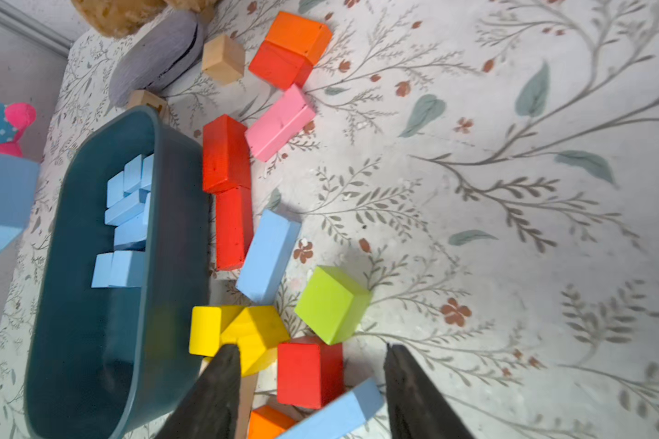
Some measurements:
**Zoomed in at the top of this image and scrolling down, which of the red cube near (308, 361) or the pink bar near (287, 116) comes into view first?**
The pink bar

**Reading the picture as a north-up map, is the red cube near (308, 361) further south than the pink bar?**
Yes

